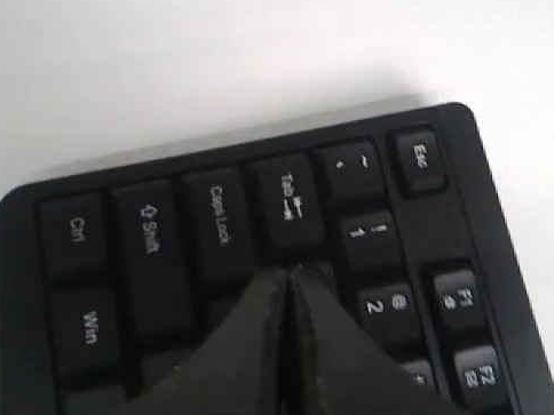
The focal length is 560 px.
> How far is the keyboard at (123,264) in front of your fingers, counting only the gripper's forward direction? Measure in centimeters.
3.1 cm or so.
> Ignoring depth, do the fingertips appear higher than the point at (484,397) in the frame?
Yes.
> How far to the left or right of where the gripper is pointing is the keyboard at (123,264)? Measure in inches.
Looks like 1.7 in left.
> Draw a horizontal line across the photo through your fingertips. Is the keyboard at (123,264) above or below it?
In the photo, the keyboard at (123,264) is above the fingertips.
